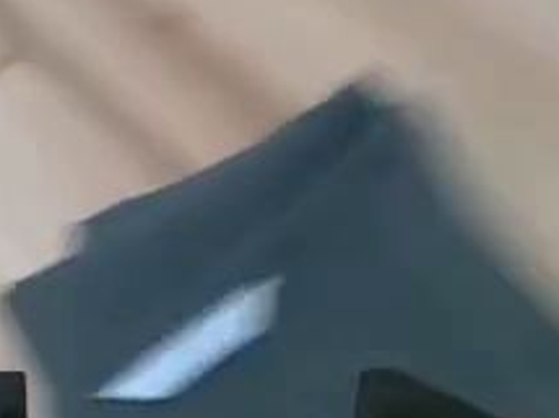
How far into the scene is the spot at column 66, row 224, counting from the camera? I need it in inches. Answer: 13.5 inches
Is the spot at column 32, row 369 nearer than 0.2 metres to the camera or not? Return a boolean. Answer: False
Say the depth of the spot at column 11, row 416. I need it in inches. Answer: 3.4 inches
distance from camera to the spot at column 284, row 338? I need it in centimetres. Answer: 31.2 centimetres
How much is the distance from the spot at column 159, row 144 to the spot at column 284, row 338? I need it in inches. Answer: 4.0 inches
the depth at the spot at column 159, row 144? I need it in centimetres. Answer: 35.6 centimetres
